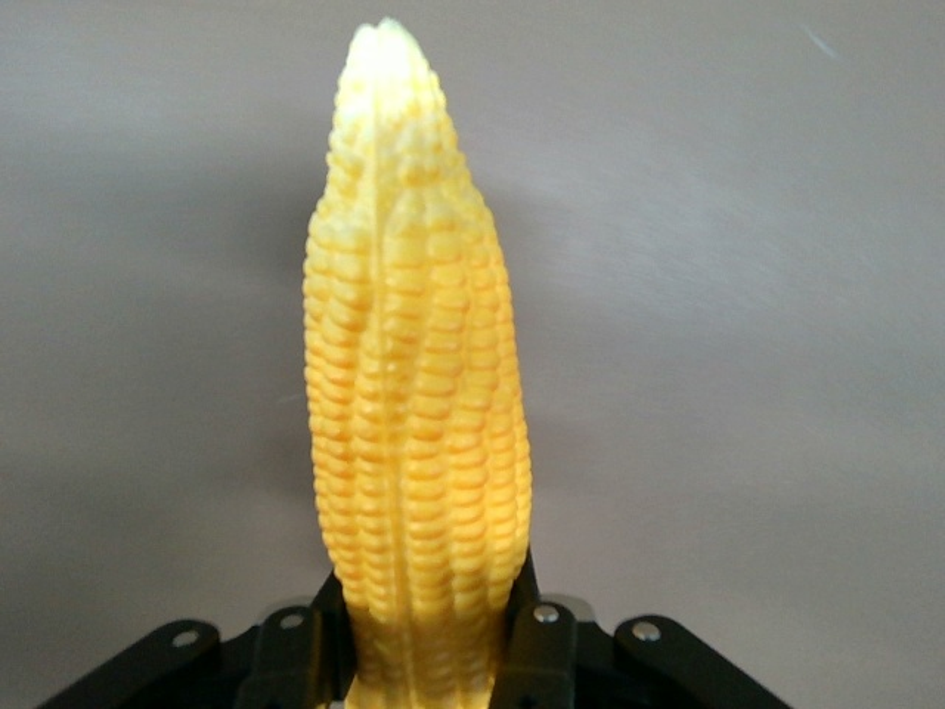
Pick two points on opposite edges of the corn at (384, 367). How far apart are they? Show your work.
Actual size ≈ 4.2 cm
Edges: (305, 374), (516, 357)
Size in the image = √((516 − 305)² + (374 − 357)²) = 212 px
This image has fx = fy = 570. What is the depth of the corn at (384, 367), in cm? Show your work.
Distance from the camera = focal length × actual size / size in the image = 570 × 4.2 / 212 = 11.3 cm
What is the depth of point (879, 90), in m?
0.199
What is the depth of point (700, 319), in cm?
21.8
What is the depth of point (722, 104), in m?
0.201
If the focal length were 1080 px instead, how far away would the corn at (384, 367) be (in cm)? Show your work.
Distance from the camera = focal length × actual size / size in the image = 1080 × 4.2 / 212 = 21.4 cm
